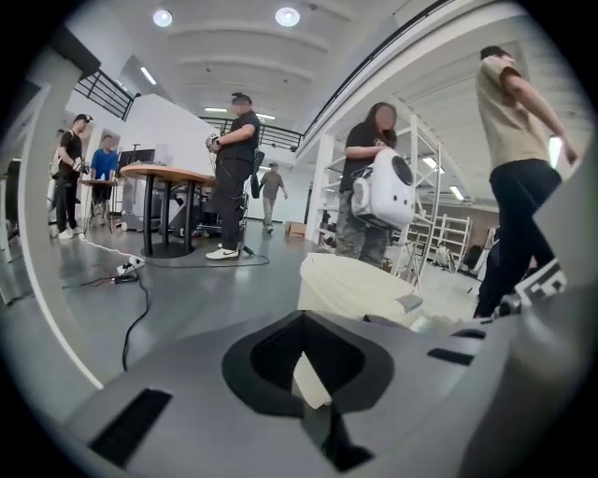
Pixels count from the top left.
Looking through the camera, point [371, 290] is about 21.5 cm away.
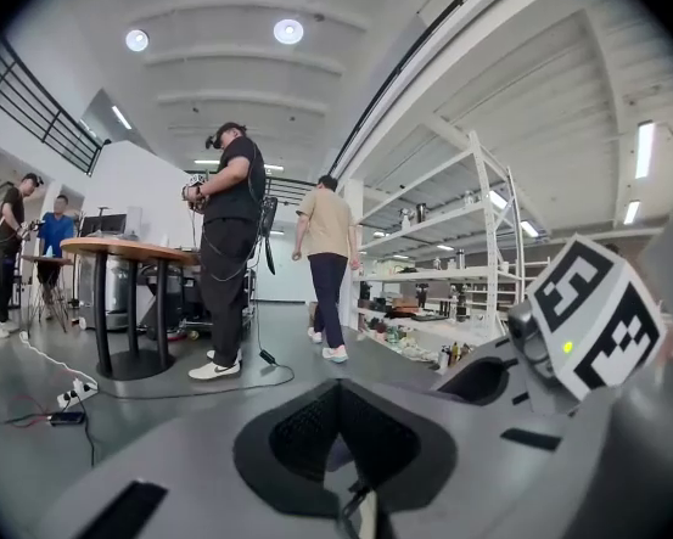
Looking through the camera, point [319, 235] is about 163.6 cm away.
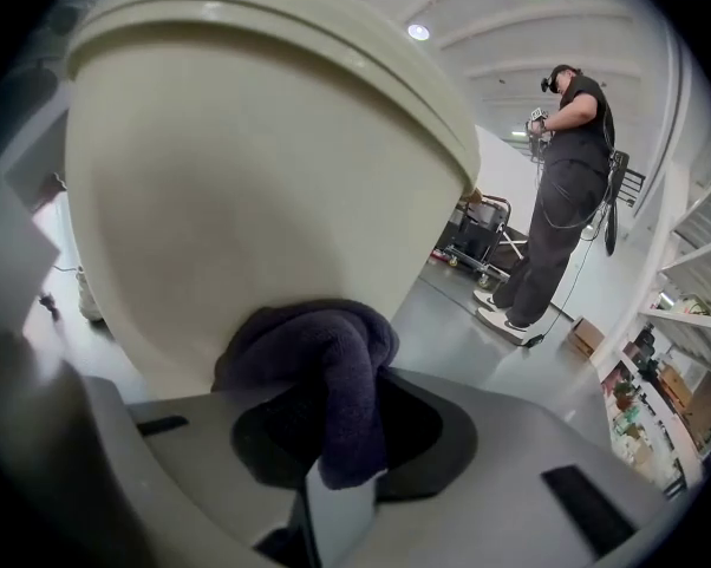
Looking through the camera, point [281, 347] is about 9.4 cm away.
